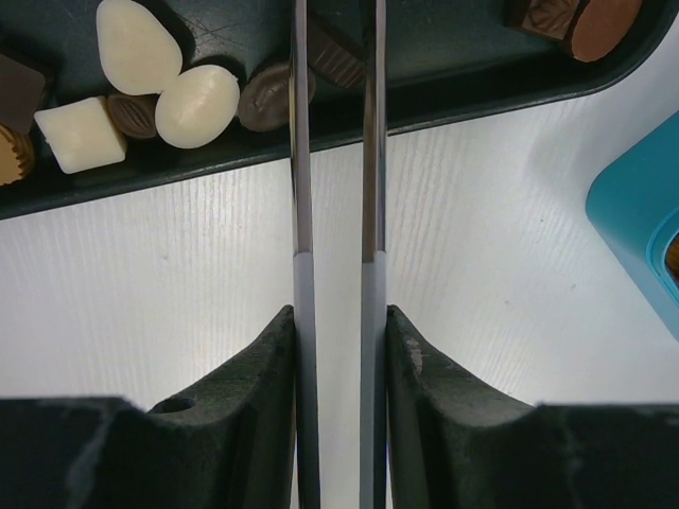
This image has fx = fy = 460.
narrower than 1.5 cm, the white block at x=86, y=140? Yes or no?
no
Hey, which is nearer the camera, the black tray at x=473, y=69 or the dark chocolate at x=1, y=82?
The dark chocolate is in front.
